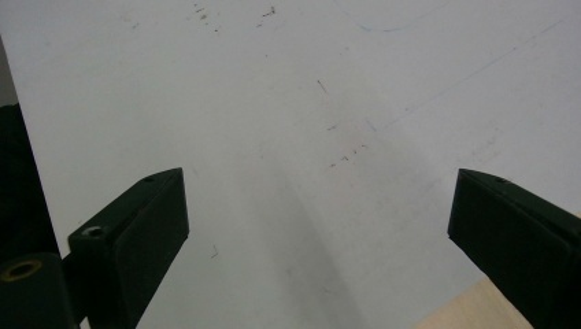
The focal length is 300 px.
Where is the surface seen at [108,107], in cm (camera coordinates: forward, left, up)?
(25.8, 15.8, 4.9)

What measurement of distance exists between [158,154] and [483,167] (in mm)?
249

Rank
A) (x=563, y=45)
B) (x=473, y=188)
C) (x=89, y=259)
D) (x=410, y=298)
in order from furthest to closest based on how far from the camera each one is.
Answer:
(x=563, y=45) > (x=410, y=298) > (x=473, y=188) > (x=89, y=259)

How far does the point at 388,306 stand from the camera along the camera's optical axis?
0.624 ft

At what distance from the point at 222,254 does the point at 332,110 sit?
0.139 m

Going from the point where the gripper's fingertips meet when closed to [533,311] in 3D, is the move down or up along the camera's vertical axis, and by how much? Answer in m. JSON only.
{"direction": "down", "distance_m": 0.027}

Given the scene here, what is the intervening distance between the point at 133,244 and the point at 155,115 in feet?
0.684

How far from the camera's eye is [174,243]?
0.293 feet

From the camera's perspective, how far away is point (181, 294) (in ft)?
0.660

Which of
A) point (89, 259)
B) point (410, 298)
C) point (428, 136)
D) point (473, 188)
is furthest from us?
point (428, 136)

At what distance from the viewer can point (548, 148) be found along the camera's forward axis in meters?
0.220

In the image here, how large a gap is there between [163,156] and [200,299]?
11.2 centimetres

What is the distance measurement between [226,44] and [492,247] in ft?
0.858

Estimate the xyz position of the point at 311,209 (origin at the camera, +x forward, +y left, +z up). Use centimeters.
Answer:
(21.6, -1.6, -3.2)

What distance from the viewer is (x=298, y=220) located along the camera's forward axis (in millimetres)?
214

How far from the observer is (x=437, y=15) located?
27.1 cm

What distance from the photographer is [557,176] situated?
0.697 feet

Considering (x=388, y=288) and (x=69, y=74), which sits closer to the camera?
(x=388, y=288)

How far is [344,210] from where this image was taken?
0.214 meters

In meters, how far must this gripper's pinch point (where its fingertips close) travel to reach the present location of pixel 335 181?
0.112

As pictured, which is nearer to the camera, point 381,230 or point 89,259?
point 89,259

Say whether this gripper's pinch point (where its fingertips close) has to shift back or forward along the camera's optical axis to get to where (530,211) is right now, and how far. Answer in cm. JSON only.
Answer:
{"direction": "back", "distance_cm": 4.4}

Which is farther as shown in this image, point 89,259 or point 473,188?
point 473,188

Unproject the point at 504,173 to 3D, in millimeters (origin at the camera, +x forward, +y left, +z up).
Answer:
(216, -157, -7)

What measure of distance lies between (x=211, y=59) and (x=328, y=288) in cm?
21.4

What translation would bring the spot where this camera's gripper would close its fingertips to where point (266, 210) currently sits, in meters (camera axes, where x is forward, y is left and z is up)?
(0.105, 0.026, -0.027)

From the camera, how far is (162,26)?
0.942 feet
